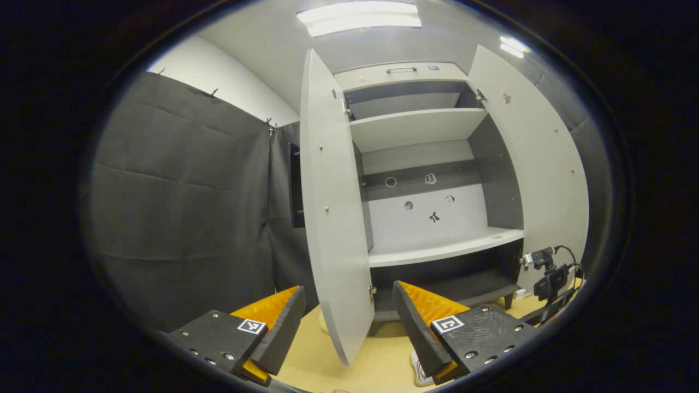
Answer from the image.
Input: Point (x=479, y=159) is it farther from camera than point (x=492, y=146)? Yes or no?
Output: Yes.
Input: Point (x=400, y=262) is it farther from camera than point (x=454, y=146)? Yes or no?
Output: No.
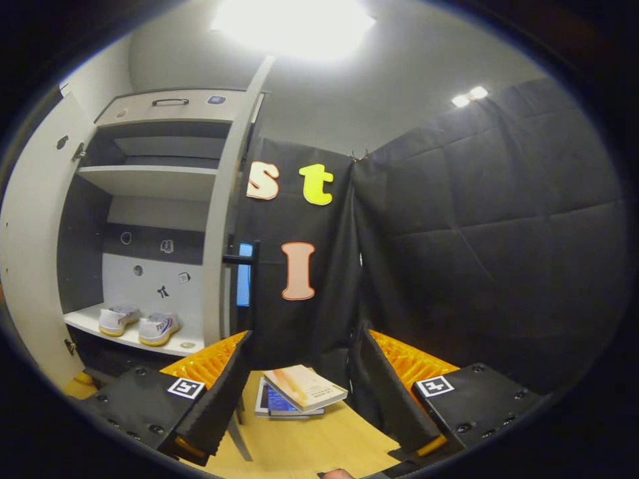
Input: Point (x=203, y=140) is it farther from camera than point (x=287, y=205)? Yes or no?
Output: No.
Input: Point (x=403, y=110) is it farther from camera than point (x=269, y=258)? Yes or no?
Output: Yes.
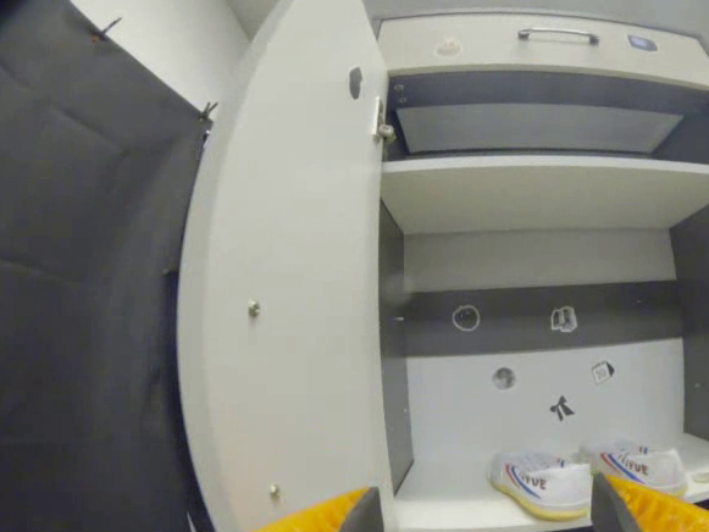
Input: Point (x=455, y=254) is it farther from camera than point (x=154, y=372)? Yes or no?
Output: No.
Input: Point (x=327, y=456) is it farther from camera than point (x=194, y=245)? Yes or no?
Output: Yes.
